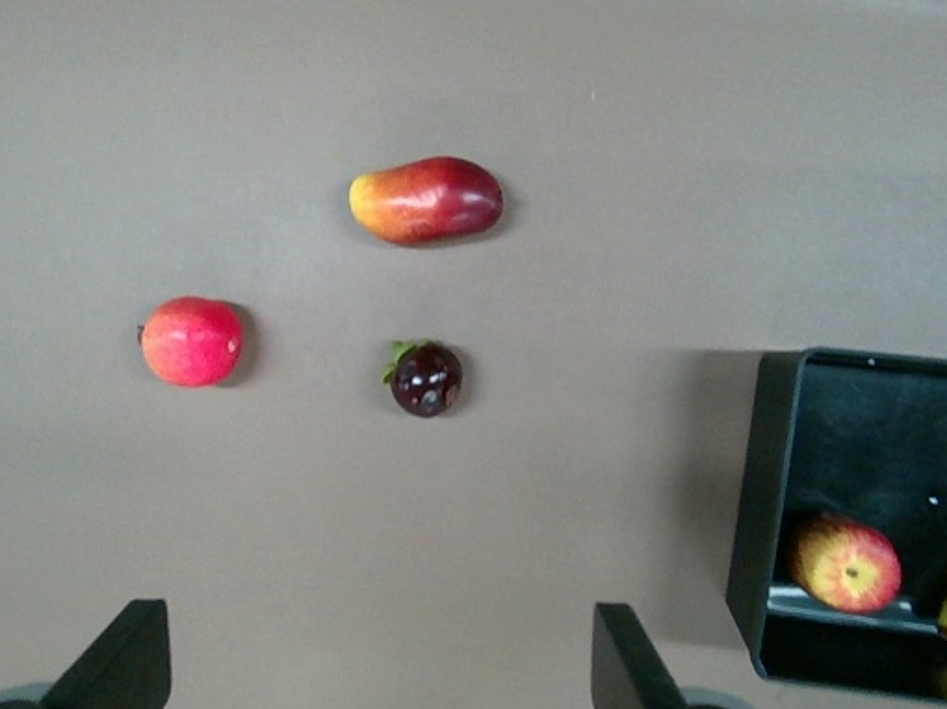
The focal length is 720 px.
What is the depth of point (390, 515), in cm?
63.5
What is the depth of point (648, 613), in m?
0.62
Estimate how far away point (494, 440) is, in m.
0.62
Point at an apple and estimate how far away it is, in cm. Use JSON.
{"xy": [845, 565], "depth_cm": 53.0}
